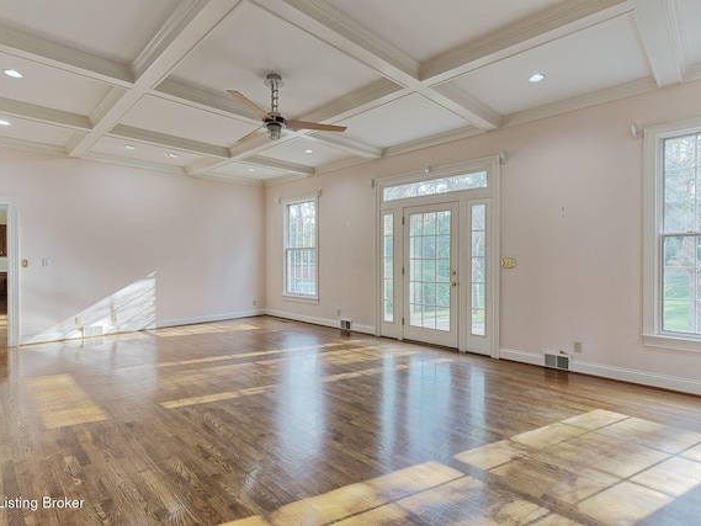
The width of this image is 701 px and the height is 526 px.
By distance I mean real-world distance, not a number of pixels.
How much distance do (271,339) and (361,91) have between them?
3.83 m

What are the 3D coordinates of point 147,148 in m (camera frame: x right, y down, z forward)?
(-3.11, -1.75, 5.89)

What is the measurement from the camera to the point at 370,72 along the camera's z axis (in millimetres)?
3631

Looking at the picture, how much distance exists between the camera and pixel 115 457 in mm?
2435

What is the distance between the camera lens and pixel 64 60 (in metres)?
3.20

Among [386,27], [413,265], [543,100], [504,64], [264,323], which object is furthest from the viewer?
[264,323]

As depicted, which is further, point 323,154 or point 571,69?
point 323,154

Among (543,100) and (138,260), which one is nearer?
(543,100)

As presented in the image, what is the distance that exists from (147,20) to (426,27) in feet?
6.88

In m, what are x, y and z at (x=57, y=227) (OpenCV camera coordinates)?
(-4.47, -0.54, 5.84)

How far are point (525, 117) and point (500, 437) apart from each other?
3.63 m

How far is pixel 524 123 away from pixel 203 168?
16.8ft

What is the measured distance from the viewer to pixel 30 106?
14.1ft

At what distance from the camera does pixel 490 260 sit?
4998 mm

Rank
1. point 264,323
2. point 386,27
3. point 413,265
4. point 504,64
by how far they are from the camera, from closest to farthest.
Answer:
point 386,27
point 504,64
point 413,265
point 264,323

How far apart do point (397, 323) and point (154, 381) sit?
137 inches

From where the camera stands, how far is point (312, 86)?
3924 millimetres

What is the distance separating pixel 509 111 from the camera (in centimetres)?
467

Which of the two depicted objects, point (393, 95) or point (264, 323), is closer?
point (393, 95)

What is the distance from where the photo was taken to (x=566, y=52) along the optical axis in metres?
3.31

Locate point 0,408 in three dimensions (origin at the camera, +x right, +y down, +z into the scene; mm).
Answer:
(-2933, 1218, 3200)

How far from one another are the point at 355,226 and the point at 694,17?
4.66 metres

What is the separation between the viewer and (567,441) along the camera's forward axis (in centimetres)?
271
